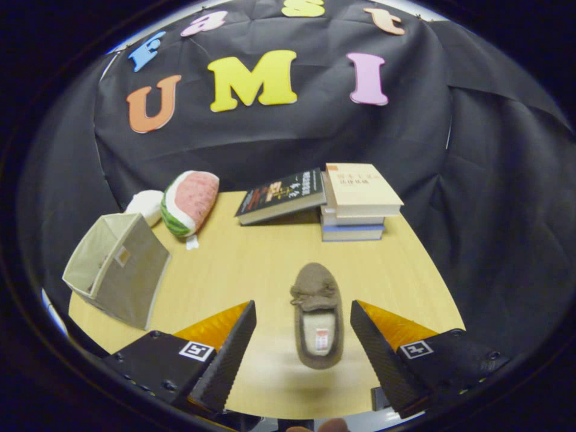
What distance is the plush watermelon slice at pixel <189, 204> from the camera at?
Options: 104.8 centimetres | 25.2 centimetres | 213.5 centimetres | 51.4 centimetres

51.4 centimetres

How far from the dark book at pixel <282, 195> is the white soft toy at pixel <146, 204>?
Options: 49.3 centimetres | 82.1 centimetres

49.3 centimetres

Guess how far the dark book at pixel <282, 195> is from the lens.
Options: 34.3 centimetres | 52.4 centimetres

52.4 centimetres

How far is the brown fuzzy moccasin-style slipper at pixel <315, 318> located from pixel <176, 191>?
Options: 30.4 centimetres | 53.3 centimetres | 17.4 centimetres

53.3 centimetres

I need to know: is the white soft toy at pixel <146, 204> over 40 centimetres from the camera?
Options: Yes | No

Yes

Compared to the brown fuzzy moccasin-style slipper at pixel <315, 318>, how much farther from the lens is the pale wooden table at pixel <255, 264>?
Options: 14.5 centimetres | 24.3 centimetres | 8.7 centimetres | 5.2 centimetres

14.5 centimetres

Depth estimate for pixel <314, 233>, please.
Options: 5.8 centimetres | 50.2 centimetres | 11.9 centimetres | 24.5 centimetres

50.2 centimetres

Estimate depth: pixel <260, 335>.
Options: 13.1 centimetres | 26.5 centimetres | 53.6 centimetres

26.5 centimetres

